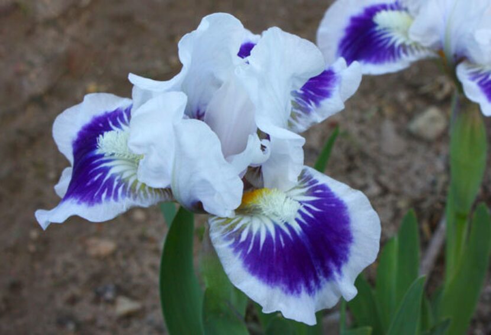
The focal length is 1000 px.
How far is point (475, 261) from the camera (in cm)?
28.5
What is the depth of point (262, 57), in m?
0.21
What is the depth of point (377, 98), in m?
0.43
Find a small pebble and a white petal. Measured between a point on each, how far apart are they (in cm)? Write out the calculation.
Small pebble: pixel (429, 124), depth ~ 41.5 cm
White petal: pixel (299, 244), depth ~ 20.6 cm
Gap across the image ~ 7.3 cm
Depth gap = 41.5 - 20.6 = 20.9 cm
Straight-line distance = sqrt(gap across the image**2 + depth gap**2) = sqrt(7.3**2 + 20.9**2) = 22.1 cm
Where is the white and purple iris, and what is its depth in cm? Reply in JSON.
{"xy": [230, 163], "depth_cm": 21.3}
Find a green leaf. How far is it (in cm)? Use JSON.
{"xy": [407, 255], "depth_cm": 28.7}
